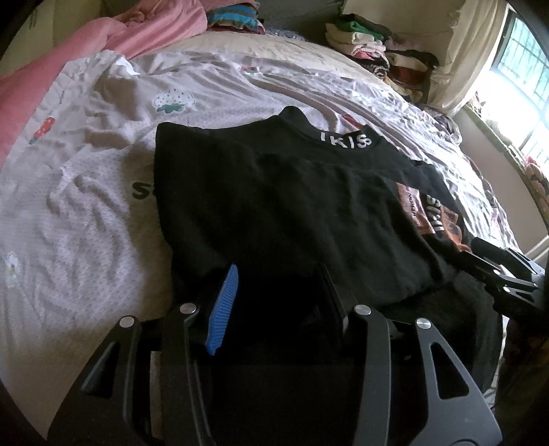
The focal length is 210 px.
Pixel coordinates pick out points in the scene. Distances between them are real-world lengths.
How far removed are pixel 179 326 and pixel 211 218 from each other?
0.256 ft

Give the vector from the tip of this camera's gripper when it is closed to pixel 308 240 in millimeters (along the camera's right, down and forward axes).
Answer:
(23, -21, 5)

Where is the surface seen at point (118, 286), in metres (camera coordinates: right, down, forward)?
(-0.103, 0.045, 0.106)

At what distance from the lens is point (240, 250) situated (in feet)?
0.416

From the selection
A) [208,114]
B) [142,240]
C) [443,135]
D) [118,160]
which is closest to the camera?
[142,240]

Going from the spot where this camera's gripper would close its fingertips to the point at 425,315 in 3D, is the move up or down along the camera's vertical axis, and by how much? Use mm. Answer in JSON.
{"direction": "down", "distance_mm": 48}

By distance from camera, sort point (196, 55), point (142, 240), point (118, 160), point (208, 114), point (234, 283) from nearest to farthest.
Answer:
point (234, 283), point (142, 240), point (118, 160), point (208, 114), point (196, 55)

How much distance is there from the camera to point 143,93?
21.9 cm

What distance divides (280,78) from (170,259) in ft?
1.425

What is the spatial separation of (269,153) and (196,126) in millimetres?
92

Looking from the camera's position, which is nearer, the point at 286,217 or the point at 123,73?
the point at 286,217

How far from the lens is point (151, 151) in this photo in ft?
0.554

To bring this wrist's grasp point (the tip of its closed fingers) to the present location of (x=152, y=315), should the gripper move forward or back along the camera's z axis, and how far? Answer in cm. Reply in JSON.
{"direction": "back", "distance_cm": 2.6}

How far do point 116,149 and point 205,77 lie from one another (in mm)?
227

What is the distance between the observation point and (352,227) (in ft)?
0.514

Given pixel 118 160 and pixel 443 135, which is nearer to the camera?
pixel 118 160

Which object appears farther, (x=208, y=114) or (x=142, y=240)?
(x=208, y=114)

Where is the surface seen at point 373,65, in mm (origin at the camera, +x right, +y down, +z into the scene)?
(756, -1167, 1159)

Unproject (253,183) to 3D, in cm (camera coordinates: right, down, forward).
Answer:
(-1.5, -2.6, 15.2)

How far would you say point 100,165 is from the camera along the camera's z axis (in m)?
0.143

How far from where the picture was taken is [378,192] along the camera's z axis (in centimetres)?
19.0

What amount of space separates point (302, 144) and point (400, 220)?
0.125 m

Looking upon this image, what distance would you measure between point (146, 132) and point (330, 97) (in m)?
0.348

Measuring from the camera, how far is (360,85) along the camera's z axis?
49.1 cm

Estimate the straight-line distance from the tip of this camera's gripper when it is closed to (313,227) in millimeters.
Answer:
41

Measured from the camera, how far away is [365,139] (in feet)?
0.868

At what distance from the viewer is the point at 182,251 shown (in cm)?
11.5
